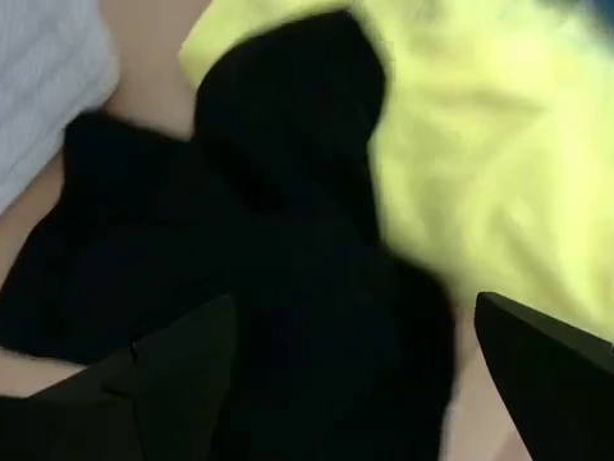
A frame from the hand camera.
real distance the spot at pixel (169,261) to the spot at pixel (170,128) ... 7.4cm
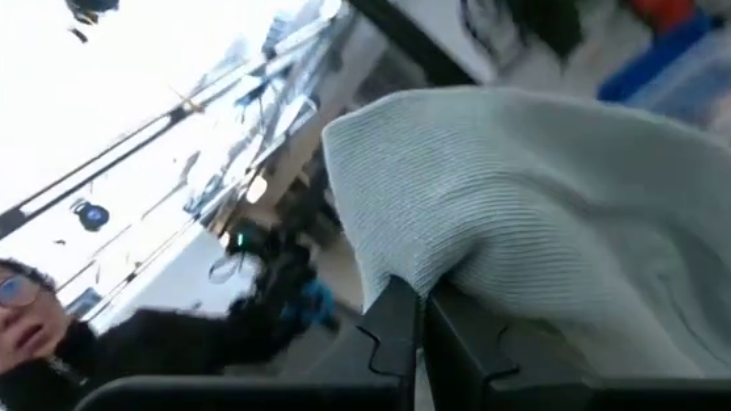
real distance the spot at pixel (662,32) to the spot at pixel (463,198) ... 279.9cm
